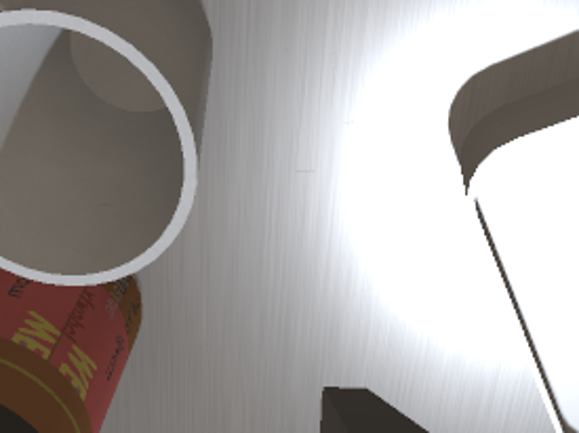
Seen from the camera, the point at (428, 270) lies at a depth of 12.3 in.
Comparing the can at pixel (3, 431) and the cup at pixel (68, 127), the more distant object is the cup.
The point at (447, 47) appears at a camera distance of 10.9 in.
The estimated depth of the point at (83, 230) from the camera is 9.2 in.
